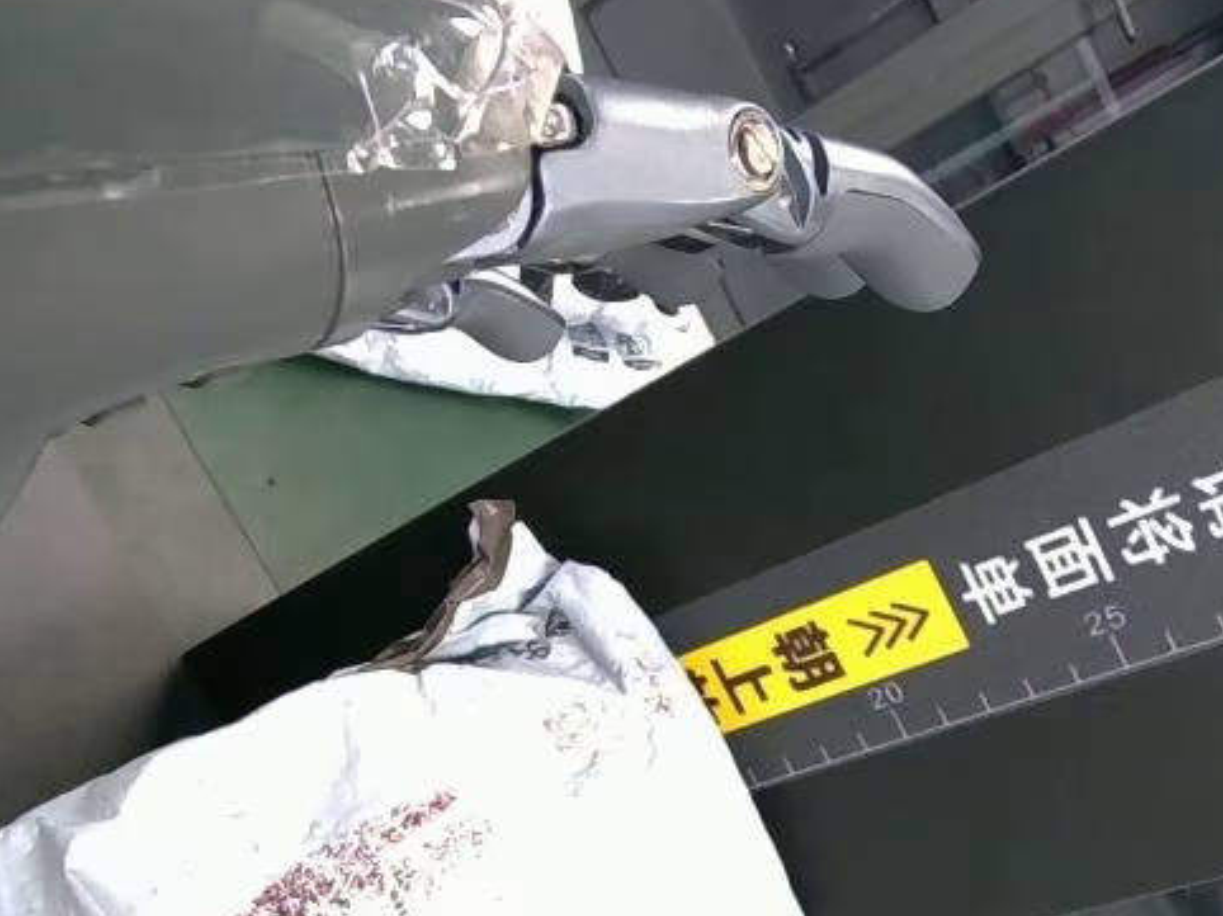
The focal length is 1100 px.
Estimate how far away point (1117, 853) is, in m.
0.20
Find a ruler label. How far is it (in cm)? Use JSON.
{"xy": [1221, 516], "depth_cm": 17.7}
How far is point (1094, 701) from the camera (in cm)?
19.5
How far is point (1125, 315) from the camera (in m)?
0.17
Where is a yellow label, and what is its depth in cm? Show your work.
Pixel: (876, 630)
Opposite edges: (809, 607), (840, 693)
Size in pixels = √((840 - 809)² + (693 - 607)²) = 91 px
Actual size ≈ 1.8 cm
Distance = focal length × actual size / size in pixels = 1100 × 1.8 / 91 = 21.8 cm
